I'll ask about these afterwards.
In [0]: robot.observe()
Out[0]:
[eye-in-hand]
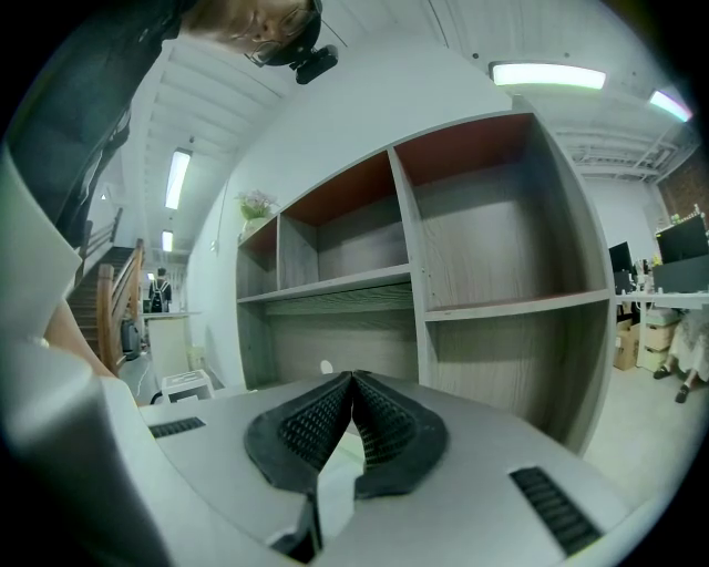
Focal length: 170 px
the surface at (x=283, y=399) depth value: 2.6 inches
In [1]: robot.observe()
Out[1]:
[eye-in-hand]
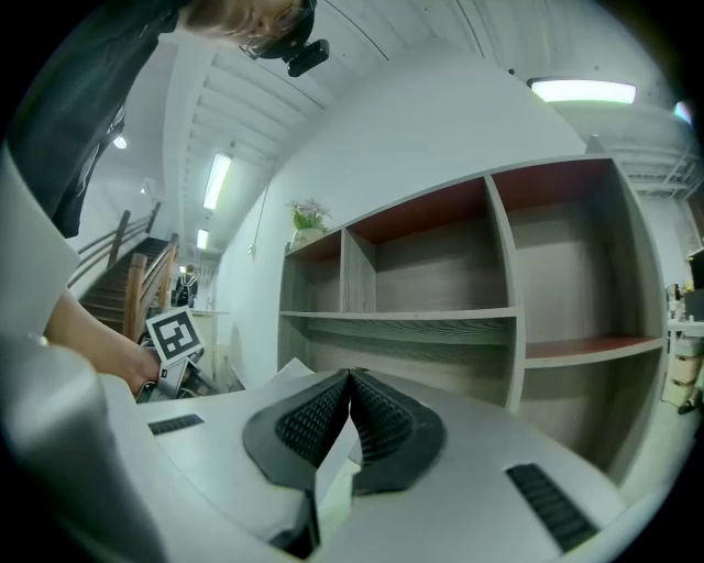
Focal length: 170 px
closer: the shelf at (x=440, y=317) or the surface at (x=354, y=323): the shelf at (x=440, y=317)
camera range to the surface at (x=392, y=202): 12.1 inches
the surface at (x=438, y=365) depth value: 12.5 inches
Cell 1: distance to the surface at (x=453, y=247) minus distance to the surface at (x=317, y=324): -10.1 inches
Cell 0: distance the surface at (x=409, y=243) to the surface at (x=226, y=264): 52.9 inches
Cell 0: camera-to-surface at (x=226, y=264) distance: 42.1 inches
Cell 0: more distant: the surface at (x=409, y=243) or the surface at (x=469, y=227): the surface at (x=469, y=227)
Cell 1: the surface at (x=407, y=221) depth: 13.9 inches
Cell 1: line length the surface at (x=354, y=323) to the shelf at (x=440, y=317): 11.3 inches
